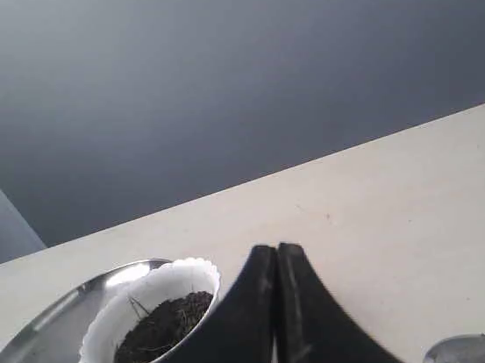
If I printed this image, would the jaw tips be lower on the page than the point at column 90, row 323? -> no
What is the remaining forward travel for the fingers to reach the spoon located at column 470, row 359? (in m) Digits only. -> 0.136
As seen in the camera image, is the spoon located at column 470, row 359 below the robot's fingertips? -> yes
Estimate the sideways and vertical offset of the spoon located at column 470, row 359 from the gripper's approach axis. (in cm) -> right 13.6, down 16.7
